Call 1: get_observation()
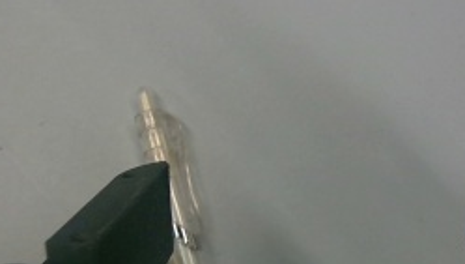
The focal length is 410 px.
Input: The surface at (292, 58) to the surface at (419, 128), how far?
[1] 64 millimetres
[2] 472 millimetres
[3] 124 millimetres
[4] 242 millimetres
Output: [1] 64 millimetres
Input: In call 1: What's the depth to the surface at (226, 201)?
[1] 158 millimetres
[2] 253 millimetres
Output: [1] 158 millimetres
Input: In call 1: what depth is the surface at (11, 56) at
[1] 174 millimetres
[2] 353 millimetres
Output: [1] 174 millimetres
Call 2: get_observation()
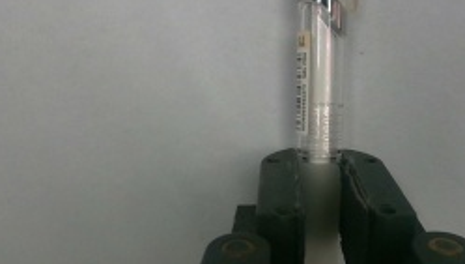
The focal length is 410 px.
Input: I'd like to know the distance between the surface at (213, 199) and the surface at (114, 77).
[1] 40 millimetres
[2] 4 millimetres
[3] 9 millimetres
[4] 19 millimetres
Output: [1] 40 millimetres
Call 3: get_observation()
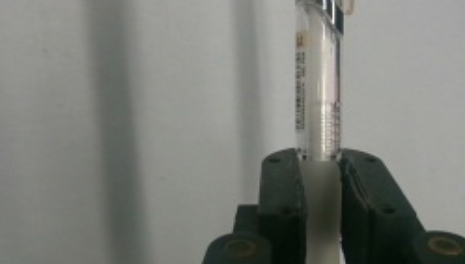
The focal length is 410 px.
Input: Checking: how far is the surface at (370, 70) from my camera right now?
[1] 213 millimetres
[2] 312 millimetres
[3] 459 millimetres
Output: [1] 213 millimetres
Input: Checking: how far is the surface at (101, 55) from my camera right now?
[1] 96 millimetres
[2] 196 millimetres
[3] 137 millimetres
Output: [3] 137 millimetres
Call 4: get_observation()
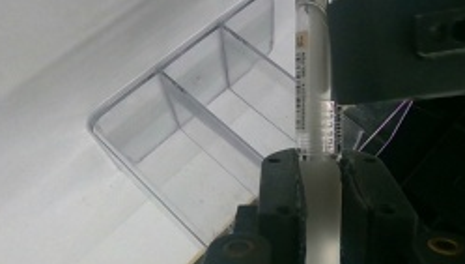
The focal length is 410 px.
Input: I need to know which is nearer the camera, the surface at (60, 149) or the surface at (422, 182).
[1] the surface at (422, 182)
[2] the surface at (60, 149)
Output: [2] the surface at (60, 149)
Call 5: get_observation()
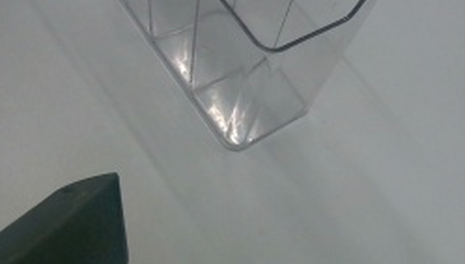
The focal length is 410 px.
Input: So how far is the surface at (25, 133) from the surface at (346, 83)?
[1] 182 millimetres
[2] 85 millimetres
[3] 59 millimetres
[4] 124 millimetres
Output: [1] 182 millimetres
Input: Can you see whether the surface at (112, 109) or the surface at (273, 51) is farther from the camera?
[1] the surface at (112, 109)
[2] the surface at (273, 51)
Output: [1] the surface at (112, 109)
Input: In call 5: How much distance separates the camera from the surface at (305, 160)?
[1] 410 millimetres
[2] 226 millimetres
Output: [2] 226 millimetres
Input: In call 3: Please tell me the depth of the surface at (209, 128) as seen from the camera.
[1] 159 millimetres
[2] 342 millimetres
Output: [1] 159 millimetres
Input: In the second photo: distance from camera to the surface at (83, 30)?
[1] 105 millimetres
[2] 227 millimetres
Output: [1] 105 millimetres
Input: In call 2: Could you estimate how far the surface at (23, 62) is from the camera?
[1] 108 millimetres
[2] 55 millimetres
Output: [1] 108 millimetres
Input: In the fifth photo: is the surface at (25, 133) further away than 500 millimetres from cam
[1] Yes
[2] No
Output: [2] No
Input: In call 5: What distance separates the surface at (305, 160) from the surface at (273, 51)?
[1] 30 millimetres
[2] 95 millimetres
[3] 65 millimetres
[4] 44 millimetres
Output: [2] 95 millimetres
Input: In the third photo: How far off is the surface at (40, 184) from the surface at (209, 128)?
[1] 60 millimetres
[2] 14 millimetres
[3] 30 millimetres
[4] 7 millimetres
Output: [1] 60 millimetres
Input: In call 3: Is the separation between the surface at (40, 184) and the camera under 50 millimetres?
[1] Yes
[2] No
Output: [2] No
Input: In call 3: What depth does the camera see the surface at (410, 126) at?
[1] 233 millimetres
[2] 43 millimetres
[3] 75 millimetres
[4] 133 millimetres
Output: [1] 233 millimetres
